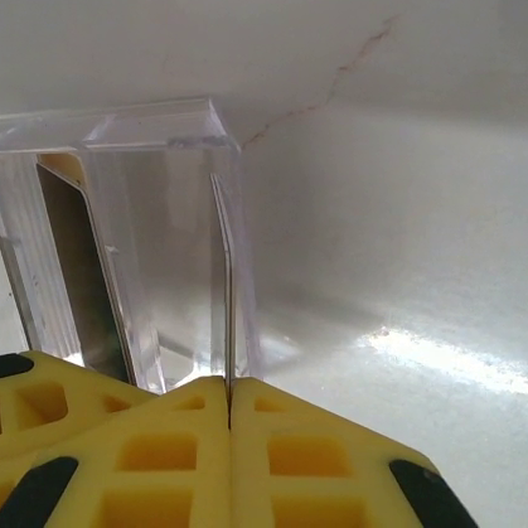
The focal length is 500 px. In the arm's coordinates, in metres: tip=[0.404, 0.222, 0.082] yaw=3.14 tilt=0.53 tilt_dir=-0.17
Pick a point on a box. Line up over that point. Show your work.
Box: pixel (114, 177)
Going straight down, the gripper lands at: (344, 267)
Error right in the picture ≈ -0.076 m
Error up in the picture ≈ 0.020 m
Picture right, in the arm's axes = (cos(yaw), sin(yaw)) = (cos(3.14), sin(3.14)) = (-1.000, 0.002)
Picture up, in the arm's axes = (-sin(yaw), cos(yaw)) = (-0.002, -1.000)
Move = error right × picture right + error up × picture up = -0.076 × (-1.000, 0.002) + 0.020 × (-0.002, -1.000) = (0.076, -0.020) m
Goal = tip + move = (0.404, 0.222) + (0.076, -0.020) = (0.480, 0.202) m
Distance to move = √(0.076² + (-0.020)²) = 0.079 m
Lined up to begin with (within 0.02 m)? 0.079 ≥ 0.02, so no
